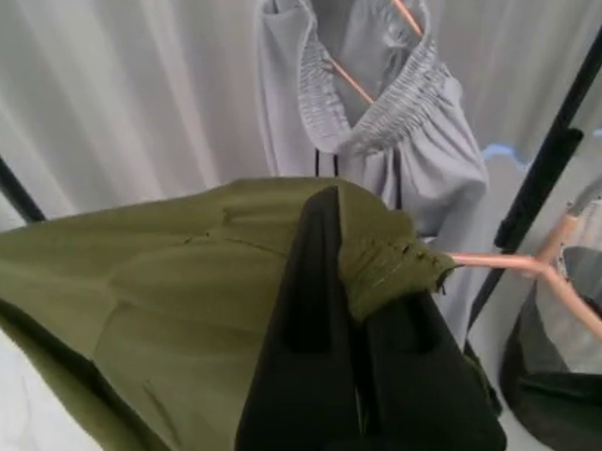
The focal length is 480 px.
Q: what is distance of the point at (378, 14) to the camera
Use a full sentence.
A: The point at (378, 14) sits 45.2cm from the camera.
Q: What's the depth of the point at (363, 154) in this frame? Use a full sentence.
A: The camera sees the point at (363, 154) at a depth of 47.8cm.
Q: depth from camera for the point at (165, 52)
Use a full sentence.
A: The distance from the camera to the point at (165, 52) is 110.5cm.
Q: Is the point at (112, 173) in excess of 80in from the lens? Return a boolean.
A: false
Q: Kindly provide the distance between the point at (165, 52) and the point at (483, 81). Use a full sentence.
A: The point at (165, 52) and the point at (483, 81) sit about 90.1cm from each other.
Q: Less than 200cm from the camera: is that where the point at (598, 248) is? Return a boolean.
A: true
